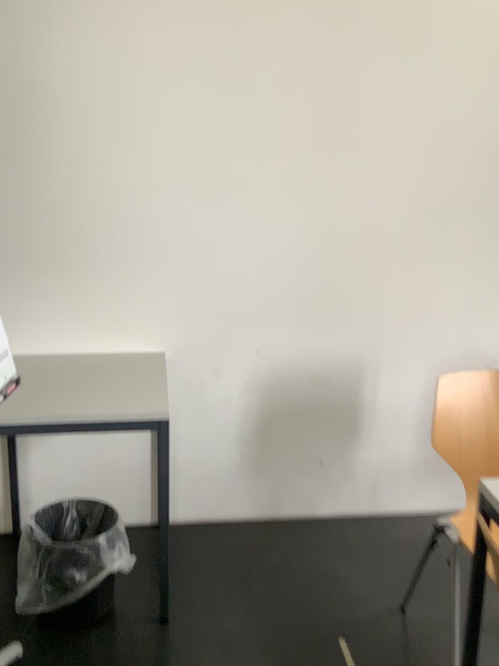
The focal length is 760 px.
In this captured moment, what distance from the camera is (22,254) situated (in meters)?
2.72

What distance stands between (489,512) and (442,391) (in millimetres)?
688

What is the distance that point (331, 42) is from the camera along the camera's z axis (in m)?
2.65

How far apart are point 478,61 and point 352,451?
61.5 inches

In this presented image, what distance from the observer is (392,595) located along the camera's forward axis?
2647mm

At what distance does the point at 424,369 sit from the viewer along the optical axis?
304 cm

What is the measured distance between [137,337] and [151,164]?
641mm

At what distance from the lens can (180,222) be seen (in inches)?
108

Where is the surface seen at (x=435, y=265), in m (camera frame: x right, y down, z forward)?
(0.71, -0.26, 2.93)

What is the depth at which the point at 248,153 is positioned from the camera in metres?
2.72

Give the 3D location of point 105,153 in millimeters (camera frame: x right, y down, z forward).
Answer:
(-509, -631, 2653)

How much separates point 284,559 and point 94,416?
0.99m

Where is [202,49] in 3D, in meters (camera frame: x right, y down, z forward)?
(-0.16, -0.98, 2.60)

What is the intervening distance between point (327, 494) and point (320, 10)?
1865mm

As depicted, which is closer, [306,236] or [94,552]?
[94,552]

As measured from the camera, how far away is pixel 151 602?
2.58 meters

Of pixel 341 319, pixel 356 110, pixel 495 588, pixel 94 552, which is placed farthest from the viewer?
pixel 341 319

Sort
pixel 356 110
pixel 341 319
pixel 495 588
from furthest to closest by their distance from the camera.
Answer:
pixel 341 319 > pixel 356 110 > pixel 495 588

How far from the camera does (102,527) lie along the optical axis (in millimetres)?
2497

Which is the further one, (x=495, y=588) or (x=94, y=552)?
(x=94, y=552)

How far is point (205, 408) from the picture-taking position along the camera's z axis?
9.77ft

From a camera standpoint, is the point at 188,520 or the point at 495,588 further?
the point at 188,520

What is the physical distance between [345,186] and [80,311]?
3.56 feet
